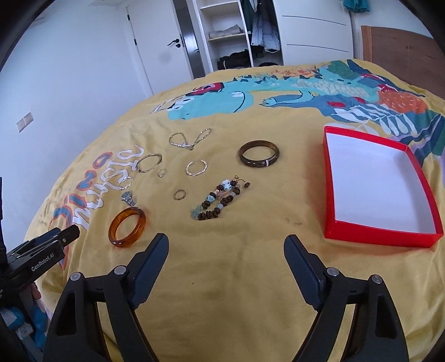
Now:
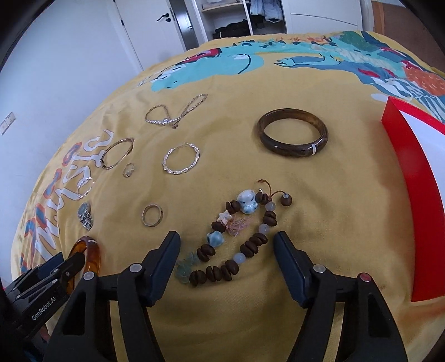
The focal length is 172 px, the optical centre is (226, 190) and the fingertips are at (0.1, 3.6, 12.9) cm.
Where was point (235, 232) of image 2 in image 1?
[219, 196]
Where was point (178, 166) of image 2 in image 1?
[195, 171]
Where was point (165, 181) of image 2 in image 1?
[187, 178]
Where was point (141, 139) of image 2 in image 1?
[167, 155]
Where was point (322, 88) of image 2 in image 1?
[287, 124]
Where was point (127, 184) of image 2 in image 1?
[162, 180]
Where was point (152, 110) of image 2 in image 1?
[173, 136]
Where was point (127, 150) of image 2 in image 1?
[157, 161]
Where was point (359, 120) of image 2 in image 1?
[304, 144]
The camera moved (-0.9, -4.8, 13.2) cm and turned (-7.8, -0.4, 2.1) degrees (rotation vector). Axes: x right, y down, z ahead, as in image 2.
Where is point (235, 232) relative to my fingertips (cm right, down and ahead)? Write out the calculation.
Same point in image 1: (219, 196)
Lens distortion: small
Without the rotation = (219, 196) rotated by (7.8, 0.4, -2.1) degrees = (220, 173)
Parallax in y = 173 - 232 = -59 px
Pixels from centre = 173 - 190 = -17 px
Depth = (focal length * move down - pixels from centre * move ahead) / parallax = (172 * (-4.8) - (-17) * 13.2) / (-59) = (-825.6 - (-224.4)) / (-59) = -601.2 / (-59) = 10.2 cm
Right of the camera = (x - centre x) * depth / focal length = (235 - 226) * 10.2 / 172 = 0.5 cm
Down from the camera = (y - centre y) * depth / focal length = (232 - 190) * 10.2 / 172 = 2.5 cm
From the fingertips = (right, down, depth) - fingertips = (0.5, 2.5, 10.2) - (0.1, 3.6, 12.9) = (0.4, -1.1, -2.7) cm
Between the fingers? maybe
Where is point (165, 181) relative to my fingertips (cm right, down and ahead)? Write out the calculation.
Same point in image 1: (187, 178)
Lens distortion: small
Without the rotation = (187, 178) rotated by (7.8, 0.4, -2.1) degrees = (187, 156)
Parallax in y = 156 - 181 = -25 px
Pixels from centre = 156 - 190 = -34 px
Depth = (focal length * move down - pixels from centre * move ahead) / parallax = (172 * (-4.8) - (-34) * 13.2) / (-25) = (-825.6 - (-448.8)) / (-25) = -376.8 / (-25) = 15.1 cm
Right of the camera: about -5.6 cm
Down from the camera: about -0.8 cm
From the fingertips = (right, down, depth) - fingertips = (-5.6, -0.8, 15.1) - (0.1, 3.6, 12.9) = (-5.7, -4.4, 2.2) cm
Between the fingers? no
